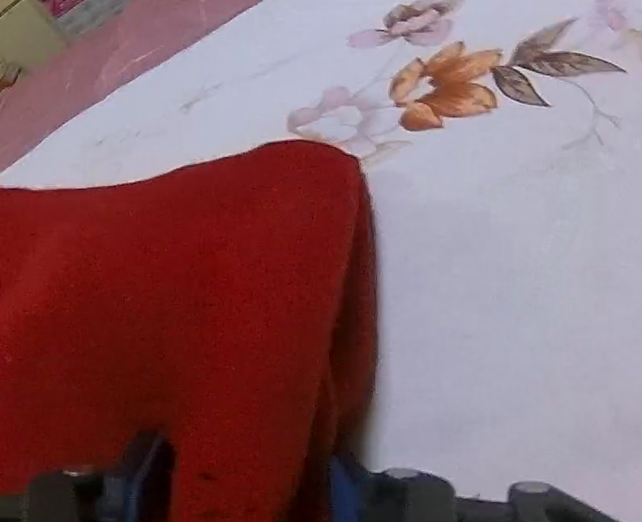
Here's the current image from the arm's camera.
Q1. Can you tell me whether pixel <69, 274> or pixel <560, 360> is closer to the camera?
A1. Pixel <560, 360> is in front.

Q2. Pixel <10, 199> closer than 100 mm to the lens? Return a boolean.
A2. False

Q3. What's the depth to pixel <517, 356>?
A3. Roughly 152 mm.

Q4. Guess how far pixel <527, 455> is from the lens.
A4. I'd estimate 134 mm.

